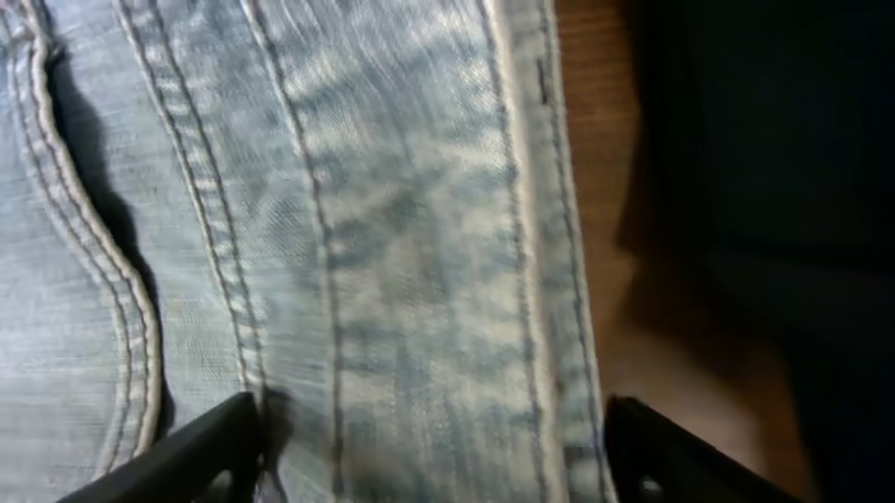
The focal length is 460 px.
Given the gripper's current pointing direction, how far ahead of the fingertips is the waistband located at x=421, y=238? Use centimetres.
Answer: 1.1 centimetres
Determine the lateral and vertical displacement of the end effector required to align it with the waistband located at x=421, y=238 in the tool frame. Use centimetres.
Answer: 0.4 centimetres left, then 3.6 centimetres up
